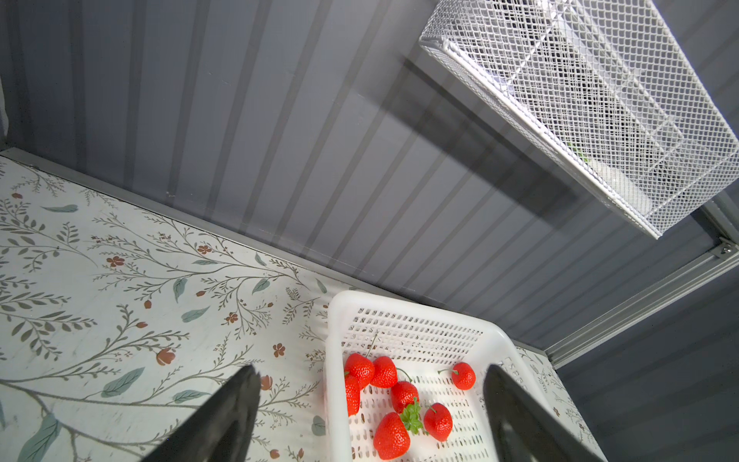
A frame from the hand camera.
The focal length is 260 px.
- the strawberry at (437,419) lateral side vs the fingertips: Right
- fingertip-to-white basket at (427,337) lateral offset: Right: 9.0 cm
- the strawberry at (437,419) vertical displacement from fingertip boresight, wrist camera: Down: 27.4 cm
